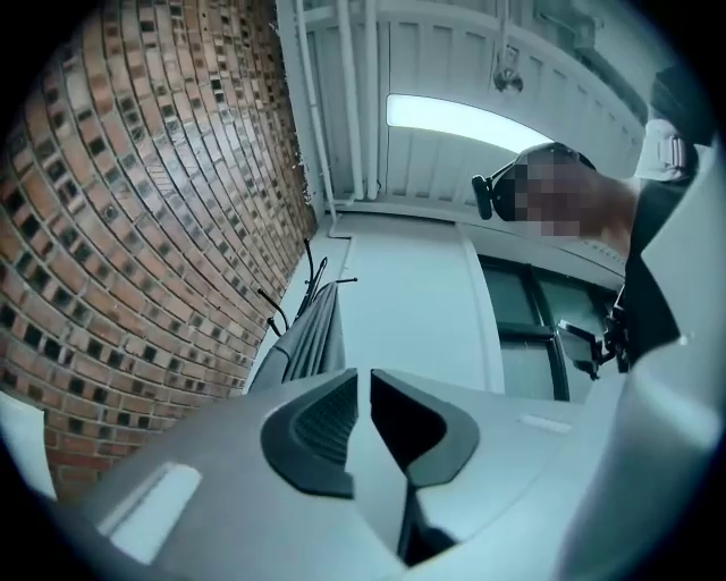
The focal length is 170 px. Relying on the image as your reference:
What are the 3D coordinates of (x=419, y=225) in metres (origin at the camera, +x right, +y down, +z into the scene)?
(0.542, -0.596, 1.559)

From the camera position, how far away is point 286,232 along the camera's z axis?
1.059 metres

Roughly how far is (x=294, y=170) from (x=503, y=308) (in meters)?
2.223

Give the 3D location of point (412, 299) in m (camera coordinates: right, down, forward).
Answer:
(0.320, 0.079, 1.085)

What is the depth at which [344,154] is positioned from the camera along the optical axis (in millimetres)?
1385

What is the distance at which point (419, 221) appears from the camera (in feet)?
5.246

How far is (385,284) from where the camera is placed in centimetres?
116.1

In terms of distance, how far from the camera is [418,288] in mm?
1132

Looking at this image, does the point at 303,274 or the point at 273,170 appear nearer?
the point at 273,170

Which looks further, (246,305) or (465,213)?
(465,213)

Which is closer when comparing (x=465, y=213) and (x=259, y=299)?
(x=259, y=299)

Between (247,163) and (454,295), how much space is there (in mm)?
1411

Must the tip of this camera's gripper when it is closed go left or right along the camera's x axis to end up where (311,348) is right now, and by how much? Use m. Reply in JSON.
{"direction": "left", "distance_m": 0.121}

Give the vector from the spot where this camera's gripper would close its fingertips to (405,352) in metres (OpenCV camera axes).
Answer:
(0.224, 0.306, 0.779)

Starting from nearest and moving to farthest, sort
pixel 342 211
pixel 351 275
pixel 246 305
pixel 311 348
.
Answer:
1. pixel 311 348
2. pixel 246 305
3. pixel 351 275
4. pixel 342 211

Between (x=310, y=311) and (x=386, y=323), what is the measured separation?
0.650m

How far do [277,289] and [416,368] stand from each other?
3.166ft

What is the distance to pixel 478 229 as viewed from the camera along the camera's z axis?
4.884 feet

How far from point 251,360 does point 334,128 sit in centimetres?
189.7

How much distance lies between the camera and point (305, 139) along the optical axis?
1017 mm

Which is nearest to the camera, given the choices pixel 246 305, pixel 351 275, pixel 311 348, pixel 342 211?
pixel 311 348

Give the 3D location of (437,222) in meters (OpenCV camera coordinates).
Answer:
(0.748, -0.644, 1.591)

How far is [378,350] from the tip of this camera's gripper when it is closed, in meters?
0.851

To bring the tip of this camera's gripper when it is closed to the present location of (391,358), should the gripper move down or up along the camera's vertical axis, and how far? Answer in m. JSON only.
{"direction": "down", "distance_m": 0.331}

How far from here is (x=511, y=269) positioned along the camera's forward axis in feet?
5.517

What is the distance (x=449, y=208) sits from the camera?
4.896 ft

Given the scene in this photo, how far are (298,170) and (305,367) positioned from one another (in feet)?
4.209
